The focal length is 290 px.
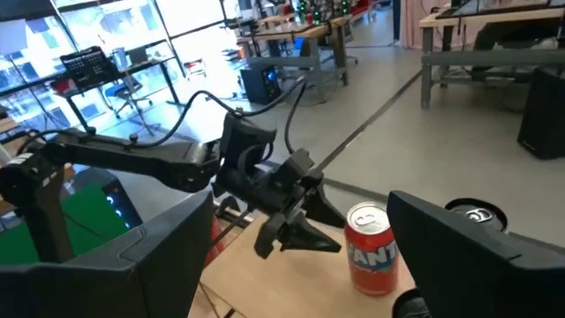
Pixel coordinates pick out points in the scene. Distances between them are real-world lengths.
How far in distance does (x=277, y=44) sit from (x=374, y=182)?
2293 millimetres

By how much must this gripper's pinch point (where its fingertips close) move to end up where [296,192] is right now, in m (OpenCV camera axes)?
(0.011, 0.032, 0.309)

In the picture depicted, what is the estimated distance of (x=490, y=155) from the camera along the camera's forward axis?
204.8 cm

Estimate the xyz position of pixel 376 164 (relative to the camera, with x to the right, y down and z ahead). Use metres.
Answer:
(0.748, 0.059, 2.258)

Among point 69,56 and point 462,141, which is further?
point 69,56

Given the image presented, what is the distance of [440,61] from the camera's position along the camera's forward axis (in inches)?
105.77

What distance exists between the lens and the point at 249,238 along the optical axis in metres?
0.535

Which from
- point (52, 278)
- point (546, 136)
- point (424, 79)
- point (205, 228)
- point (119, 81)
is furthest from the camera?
point (119, 81)

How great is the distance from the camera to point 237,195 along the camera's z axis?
43.0cm

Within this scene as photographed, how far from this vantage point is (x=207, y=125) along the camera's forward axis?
359.9 centimetres

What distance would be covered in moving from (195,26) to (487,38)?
393.6 cm

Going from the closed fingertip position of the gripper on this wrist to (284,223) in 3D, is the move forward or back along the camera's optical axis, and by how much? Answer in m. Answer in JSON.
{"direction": "forward", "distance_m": 0.250}

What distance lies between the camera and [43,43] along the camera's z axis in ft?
11.690

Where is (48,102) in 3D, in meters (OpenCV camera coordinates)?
(-2.954, -0.699, 3.617)

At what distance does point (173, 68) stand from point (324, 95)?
2.515m

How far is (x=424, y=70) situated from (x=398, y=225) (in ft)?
10.423

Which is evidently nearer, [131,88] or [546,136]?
[546,136]

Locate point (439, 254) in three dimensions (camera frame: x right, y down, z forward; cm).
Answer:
(4.4, 2.7, 7.9)

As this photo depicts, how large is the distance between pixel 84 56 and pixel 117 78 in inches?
16.43

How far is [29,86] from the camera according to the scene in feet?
11.263

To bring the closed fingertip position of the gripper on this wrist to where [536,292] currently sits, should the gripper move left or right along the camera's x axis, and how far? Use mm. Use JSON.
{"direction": "right", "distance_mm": 37}

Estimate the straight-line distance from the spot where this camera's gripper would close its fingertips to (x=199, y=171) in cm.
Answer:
32.2

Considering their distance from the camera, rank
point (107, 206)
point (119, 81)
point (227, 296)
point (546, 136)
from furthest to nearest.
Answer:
point (119, 81)
point (546, 136)
point (107, 206)
point (227, 296)

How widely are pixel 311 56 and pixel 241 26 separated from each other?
122.2 centimetres

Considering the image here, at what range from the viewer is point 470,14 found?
226.8 centimetres

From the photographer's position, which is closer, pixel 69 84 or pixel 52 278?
pixel 52 278

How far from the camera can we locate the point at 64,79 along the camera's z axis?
11.365ft
